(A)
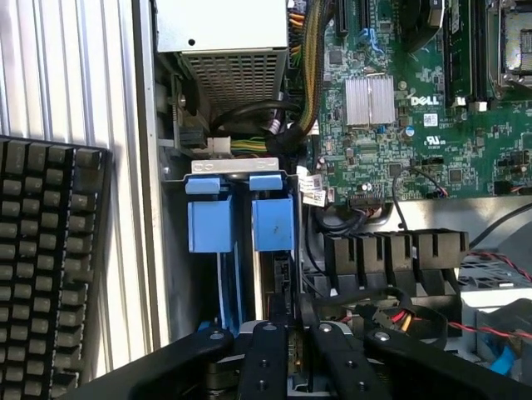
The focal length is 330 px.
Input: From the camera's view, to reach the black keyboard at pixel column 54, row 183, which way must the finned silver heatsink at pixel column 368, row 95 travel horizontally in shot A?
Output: left
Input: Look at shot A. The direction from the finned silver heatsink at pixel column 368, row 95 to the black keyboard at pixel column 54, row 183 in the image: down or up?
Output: down
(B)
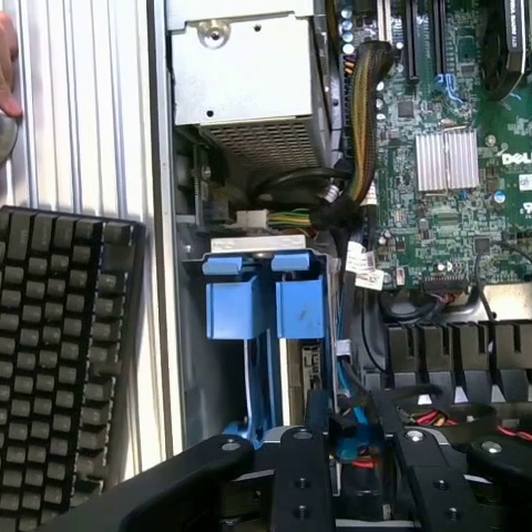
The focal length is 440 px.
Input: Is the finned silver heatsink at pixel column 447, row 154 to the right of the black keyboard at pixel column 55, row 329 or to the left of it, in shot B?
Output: right
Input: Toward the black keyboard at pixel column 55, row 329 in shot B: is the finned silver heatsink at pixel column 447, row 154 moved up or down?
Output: down
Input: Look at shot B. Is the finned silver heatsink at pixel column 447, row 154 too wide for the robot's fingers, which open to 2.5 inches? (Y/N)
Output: N
